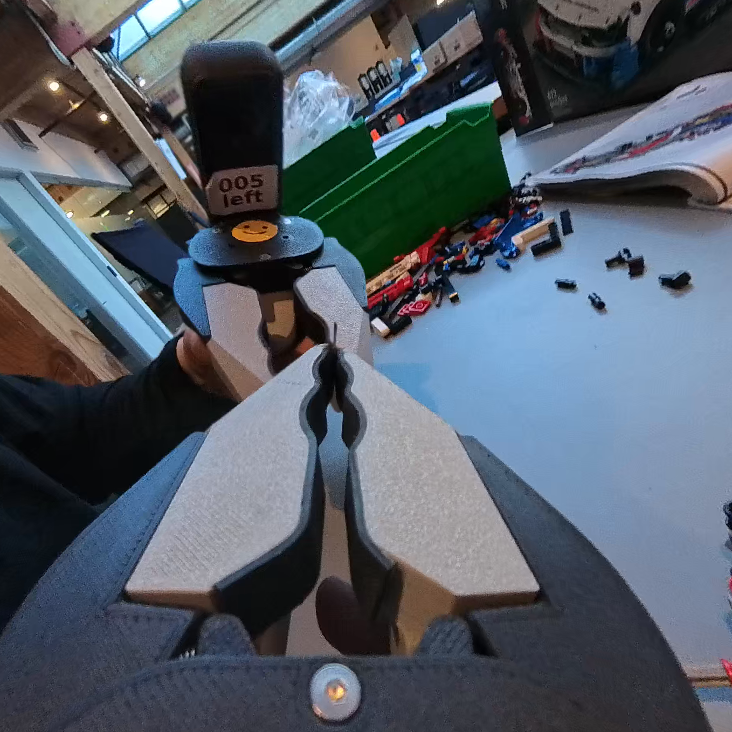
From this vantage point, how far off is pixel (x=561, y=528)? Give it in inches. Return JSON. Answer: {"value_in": 3.0}
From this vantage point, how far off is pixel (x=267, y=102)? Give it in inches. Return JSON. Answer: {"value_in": 8.1}
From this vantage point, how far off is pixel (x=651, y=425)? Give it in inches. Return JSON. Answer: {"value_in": 8.2}
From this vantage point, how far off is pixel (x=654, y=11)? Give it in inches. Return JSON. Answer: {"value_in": 20.9}
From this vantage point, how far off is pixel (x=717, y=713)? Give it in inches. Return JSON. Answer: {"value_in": 4.8}
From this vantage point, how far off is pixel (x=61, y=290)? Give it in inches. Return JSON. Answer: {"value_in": 161.0}
